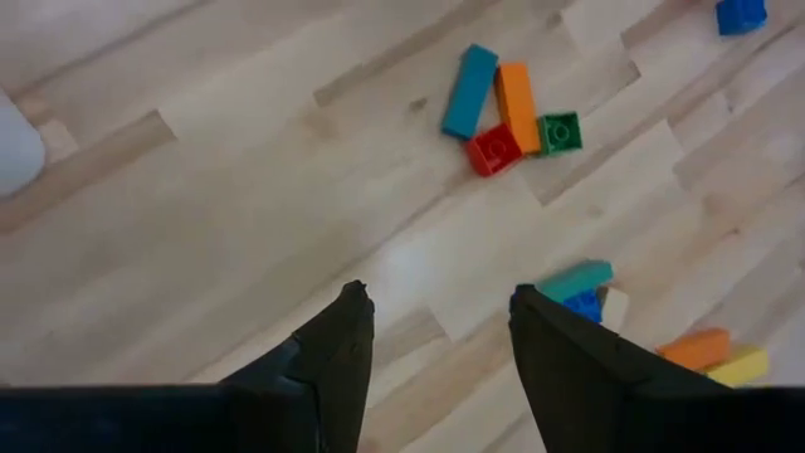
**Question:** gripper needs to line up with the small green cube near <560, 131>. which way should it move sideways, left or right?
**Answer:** right

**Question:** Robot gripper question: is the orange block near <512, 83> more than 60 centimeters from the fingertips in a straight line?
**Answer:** nope

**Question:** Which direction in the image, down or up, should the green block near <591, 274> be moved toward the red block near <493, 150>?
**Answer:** up

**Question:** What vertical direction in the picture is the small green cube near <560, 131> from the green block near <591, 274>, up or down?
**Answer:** up

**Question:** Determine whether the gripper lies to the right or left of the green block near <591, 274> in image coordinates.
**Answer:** left

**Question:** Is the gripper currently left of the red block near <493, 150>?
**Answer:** yep

